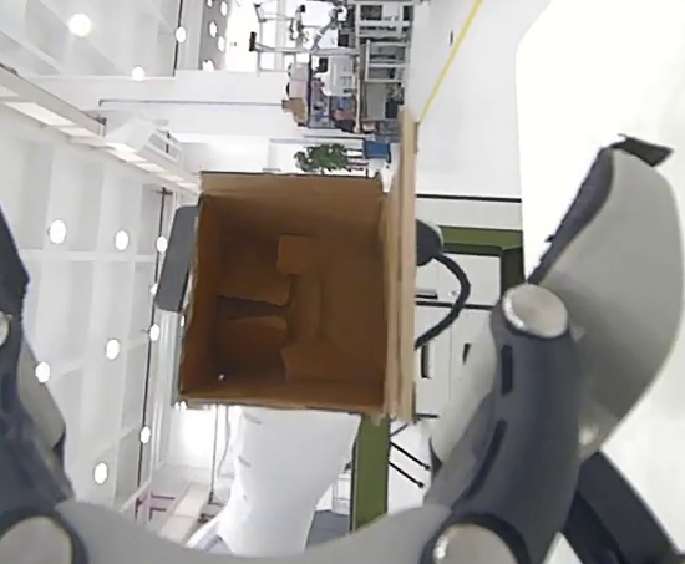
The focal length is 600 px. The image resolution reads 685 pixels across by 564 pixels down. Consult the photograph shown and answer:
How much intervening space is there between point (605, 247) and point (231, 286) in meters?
0.184

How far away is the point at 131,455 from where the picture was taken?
7.124m

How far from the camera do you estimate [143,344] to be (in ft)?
24.079

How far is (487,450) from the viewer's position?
79 millimetres

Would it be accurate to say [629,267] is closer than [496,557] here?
No

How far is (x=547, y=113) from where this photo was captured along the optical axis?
24.10 inches

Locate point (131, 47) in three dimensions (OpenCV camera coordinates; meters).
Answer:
(-2.469, -2.665, 6.302)

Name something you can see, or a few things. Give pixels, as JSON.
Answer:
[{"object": "carton", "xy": [289, 305]}]

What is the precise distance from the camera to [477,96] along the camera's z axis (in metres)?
3.229

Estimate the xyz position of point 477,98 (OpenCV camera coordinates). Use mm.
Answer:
(736, -1002, 3229)

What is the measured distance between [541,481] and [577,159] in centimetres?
51.8

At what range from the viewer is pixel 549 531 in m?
0.073

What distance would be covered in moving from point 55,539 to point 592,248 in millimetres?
76

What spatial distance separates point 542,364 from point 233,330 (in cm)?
18.7

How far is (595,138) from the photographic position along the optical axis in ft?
1.658

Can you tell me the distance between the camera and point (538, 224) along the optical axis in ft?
2.103
